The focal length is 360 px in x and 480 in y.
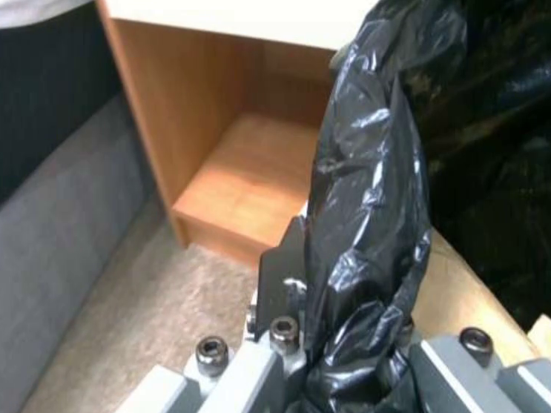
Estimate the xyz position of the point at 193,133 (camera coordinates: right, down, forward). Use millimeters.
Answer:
(-118, -79, 522)

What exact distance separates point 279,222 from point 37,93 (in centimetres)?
29.2

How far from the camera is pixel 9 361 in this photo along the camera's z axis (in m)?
0.404

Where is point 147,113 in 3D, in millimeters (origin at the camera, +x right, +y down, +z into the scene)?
(-155, -85, 438)

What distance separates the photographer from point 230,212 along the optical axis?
1.626 ft

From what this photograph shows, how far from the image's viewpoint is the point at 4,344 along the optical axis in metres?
0.394

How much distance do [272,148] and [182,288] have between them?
20.8cm

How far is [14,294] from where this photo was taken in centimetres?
39.7

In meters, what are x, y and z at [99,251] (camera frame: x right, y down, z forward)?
(-0.263, 0.051, 0.531)

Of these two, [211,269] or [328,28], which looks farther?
[211,269]

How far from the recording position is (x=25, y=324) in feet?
1.375

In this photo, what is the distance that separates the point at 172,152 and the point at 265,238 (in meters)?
0.155

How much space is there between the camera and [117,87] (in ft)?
1.596

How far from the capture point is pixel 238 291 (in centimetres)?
50.7

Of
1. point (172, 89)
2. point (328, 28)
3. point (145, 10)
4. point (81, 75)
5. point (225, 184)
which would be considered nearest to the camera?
point (328, 28)

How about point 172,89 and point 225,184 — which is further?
point 225,184

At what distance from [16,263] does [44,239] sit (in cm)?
4.0

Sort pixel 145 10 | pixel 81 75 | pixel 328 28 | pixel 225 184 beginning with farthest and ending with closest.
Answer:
pixel 225 184 > pixel 81 75 > pixel 145 10 > pixel 328 28

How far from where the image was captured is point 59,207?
0.442 m

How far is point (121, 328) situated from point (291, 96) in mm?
388

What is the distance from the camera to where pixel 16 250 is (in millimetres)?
391

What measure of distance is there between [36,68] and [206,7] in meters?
0.184
